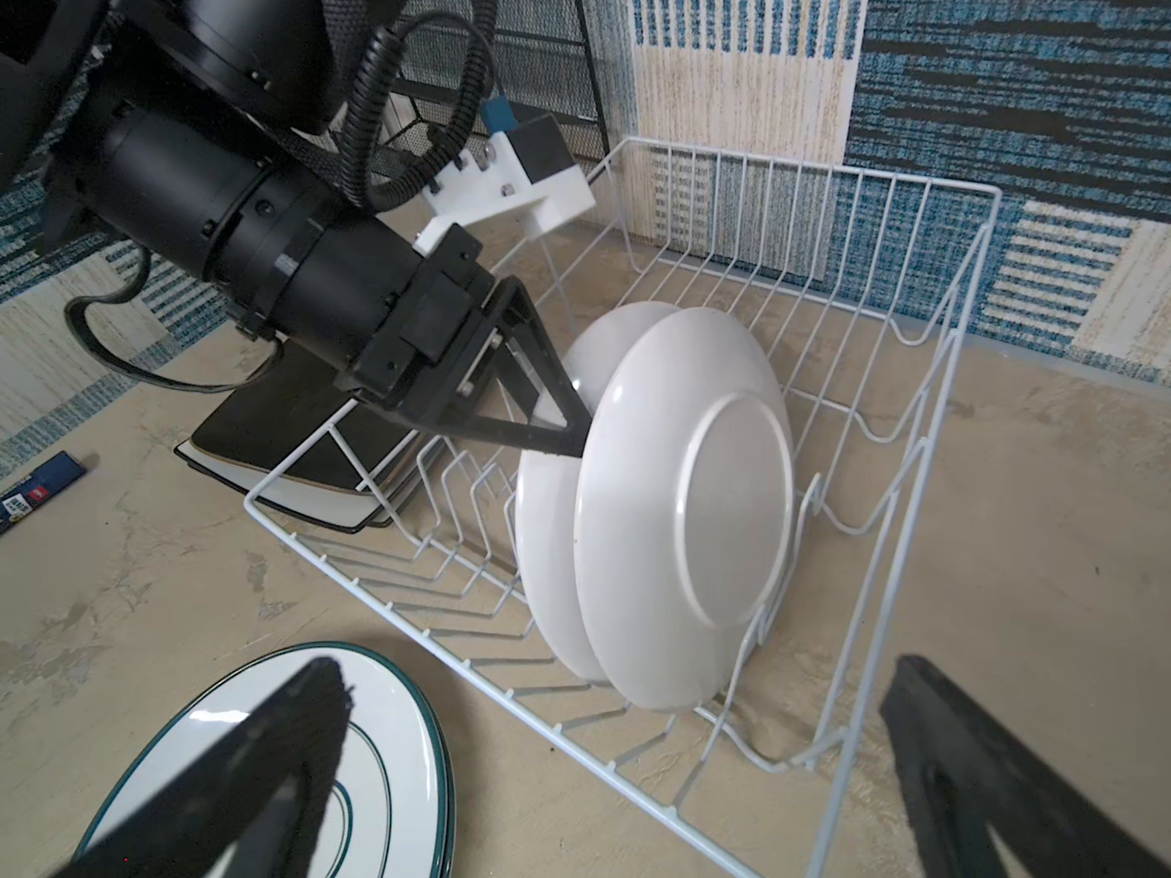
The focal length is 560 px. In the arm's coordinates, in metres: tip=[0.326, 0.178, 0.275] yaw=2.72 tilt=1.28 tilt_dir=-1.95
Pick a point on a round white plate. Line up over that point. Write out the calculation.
Round white plate: pixel (684, 482)
Spot straight below the gripper: below the image
Offset right in the image ~ 0.018 m
Offset up in the image ~ 0.120 m
Image right, in the arm's axes = (cos(yaw), sin(yaw)) = (cos(2.72), sin(2.72)) = (-0.912, 0.409)
Image up, in the arm's axes = (-sin(yaw), cos(yaw)) = (-0.409, -0.912)
Move = offset right * image right + offset up * image up = 0.018 * (-0.912, 0.409) + 0.120 * (-0.409, -0.912) = (-0.065, -0.102) m
Target = tip + move = (0.326, 0.178) + (-0.065, -0.102) = (0.261, 0.076) m
Length of the move = sqrt((-0.065)**2 + (-0.102)**2) = 0.121 m
Lined up to begin with (within 0.02 m)? 0.121 >= 0.02, so no
